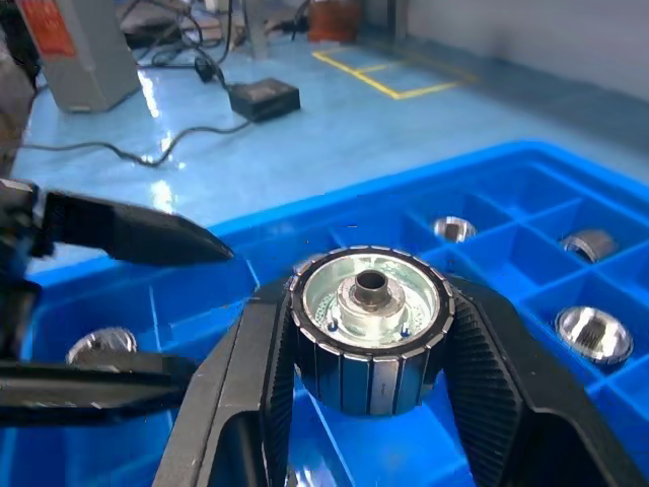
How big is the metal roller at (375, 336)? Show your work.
Physical size ~ 3.8 cm
Edge pixels: (367, 246), (382, 415)
Apparent size = sqrt((382 - 367)**2 + (415 - 246)**2) = 170 px
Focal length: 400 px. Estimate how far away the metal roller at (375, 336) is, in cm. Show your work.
Distance from the camera = focal length * physical size / apparent size = 400 * 3.8 / 170 = 8.9 cm
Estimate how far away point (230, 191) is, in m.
0.404
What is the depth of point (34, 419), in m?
0.110
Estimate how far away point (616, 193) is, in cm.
24.5
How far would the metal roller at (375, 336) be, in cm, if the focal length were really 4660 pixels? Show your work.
Distance from the camera = focal length * physical size / apparent size = 4660 * 3.8 / 170 = 104.2 cm
